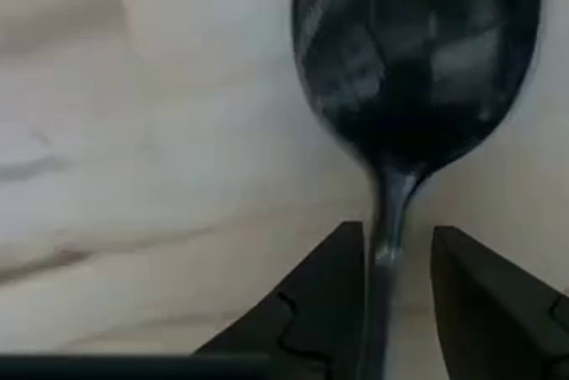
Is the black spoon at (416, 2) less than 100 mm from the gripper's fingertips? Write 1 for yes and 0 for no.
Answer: 1
